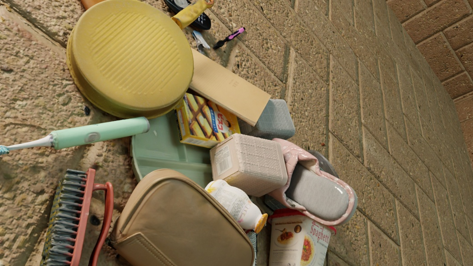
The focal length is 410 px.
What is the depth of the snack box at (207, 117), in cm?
76.1
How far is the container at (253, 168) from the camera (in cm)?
75.1
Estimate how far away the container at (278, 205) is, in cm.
87.4
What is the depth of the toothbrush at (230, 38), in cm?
100.6
